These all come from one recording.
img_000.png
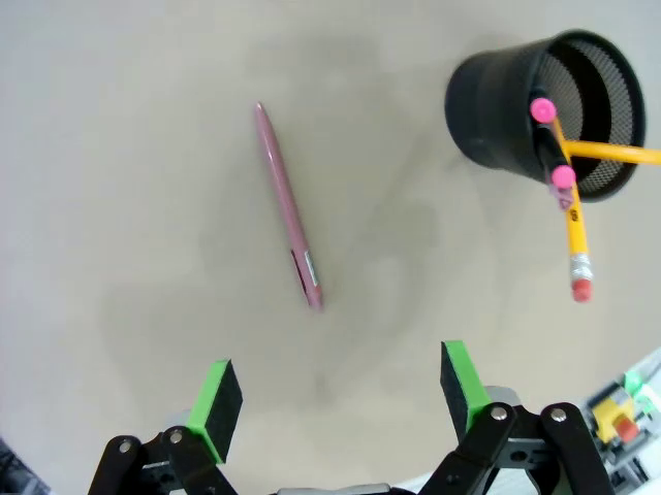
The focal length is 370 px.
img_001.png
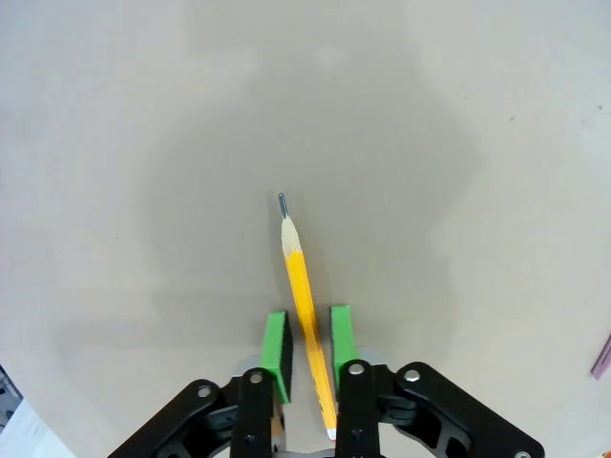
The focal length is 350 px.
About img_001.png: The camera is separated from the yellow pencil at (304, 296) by 0.146 meters.
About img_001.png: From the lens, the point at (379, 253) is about 0.146 meters away.
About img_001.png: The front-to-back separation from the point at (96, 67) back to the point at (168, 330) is 0.053 meters.
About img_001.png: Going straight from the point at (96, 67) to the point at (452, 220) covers 0.164 meters.
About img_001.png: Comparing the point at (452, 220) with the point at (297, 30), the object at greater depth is the point at (452, 220).
